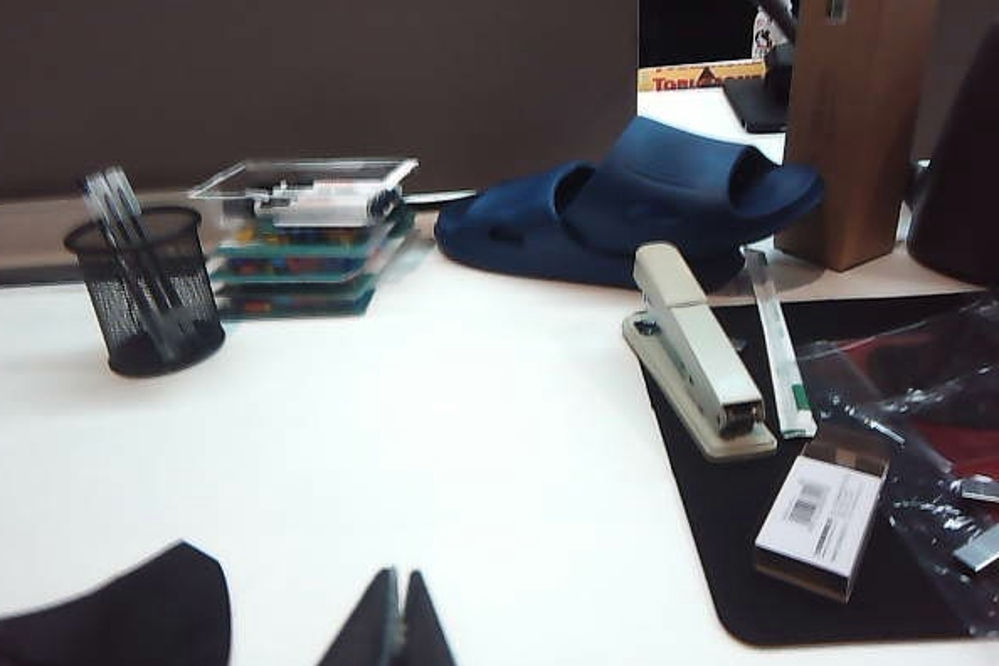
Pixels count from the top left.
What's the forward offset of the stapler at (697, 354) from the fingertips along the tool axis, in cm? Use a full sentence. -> The gripper's remaining advance to be level with the stapler at (697, 354) is 27.9 cm.
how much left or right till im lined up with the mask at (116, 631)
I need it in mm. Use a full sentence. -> Taken left-right from the claw, the mask at (116, 631) is located 148 mm to the left.
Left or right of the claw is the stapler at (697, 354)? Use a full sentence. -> In the photo, the stapler at (697, 354) is found to the right of the gripper.
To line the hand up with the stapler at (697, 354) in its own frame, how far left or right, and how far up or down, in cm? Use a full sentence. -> In the end effector's frame, pointing the fingers straight at the stapler at (697, 354) calls for a shift of 12.7 cm to the right and 16.6 cm down.
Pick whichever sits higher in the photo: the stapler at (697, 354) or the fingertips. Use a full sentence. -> In the photo, the stapler at (697, 354) appears higher than the fingertips.
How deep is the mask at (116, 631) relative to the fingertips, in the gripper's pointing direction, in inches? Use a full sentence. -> The approach-axis offset between the TCP and the mask at (116, 631) is 5.6 in.
